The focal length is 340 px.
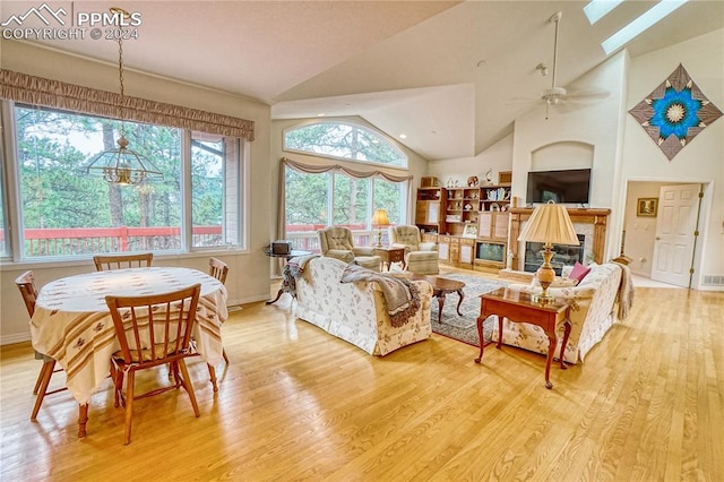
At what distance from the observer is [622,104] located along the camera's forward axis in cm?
593

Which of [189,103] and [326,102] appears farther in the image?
[326,102]

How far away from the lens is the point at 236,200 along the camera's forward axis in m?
4.54

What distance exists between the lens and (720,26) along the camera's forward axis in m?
5.54

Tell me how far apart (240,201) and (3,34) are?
8.17 feet

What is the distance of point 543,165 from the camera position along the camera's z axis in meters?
6.78

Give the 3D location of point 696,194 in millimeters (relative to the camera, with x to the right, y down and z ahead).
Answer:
(6047, -849, 6137)

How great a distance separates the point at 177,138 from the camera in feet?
13.3

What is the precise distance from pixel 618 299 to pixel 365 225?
5097 millimetres

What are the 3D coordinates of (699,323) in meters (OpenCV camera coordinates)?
(4.27, 1.04, 4.29)

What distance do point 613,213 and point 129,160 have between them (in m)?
7.41

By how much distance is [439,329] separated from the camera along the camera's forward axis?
3.76m

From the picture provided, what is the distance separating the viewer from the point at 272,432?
6.66 ft

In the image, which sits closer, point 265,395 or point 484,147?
point 265,395

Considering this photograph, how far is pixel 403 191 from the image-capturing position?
28.9ft

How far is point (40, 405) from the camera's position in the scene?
6.96 ft

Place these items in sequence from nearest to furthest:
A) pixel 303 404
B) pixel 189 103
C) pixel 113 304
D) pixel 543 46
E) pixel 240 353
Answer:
pixel 113 304 < pixel 303 404 < pixel 240 353 < pixel 189 103 < pixel 543 46

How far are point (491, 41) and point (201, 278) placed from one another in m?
4.26

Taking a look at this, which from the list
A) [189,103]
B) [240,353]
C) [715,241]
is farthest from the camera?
[715,241]

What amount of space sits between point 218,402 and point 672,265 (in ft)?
26.9

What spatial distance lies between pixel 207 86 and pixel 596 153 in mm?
6378

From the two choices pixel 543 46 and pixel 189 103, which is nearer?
pixel 189 103

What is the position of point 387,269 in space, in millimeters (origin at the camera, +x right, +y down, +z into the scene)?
(510, 578, 6801)
